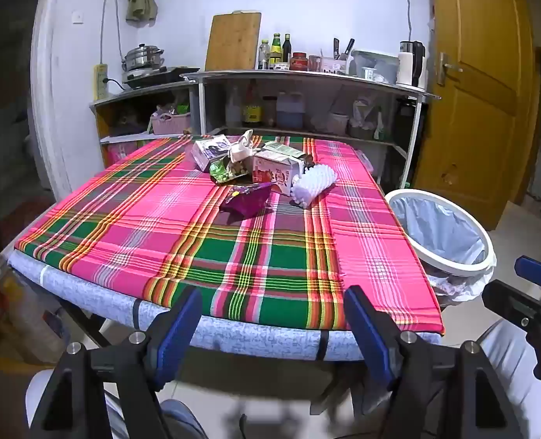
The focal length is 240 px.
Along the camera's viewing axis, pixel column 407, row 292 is 20 centimetres out.
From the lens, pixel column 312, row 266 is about 23 centimetres away.
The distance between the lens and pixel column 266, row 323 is 17 centimetres.
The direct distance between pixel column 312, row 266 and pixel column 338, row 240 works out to 6 centimetres.
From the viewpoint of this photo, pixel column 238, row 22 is 109 centimetres away.
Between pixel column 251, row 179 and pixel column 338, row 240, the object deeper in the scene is pixel column 251, row 179.
